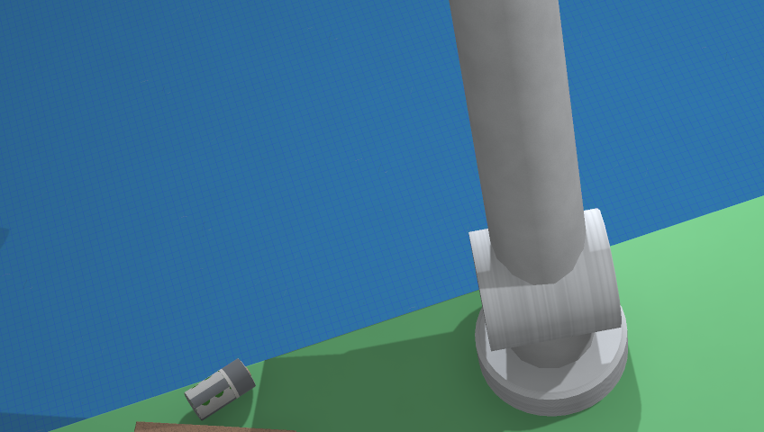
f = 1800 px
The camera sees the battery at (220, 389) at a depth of 139 cm.
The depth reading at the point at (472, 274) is 219 cm.
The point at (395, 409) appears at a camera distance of 138 cm.
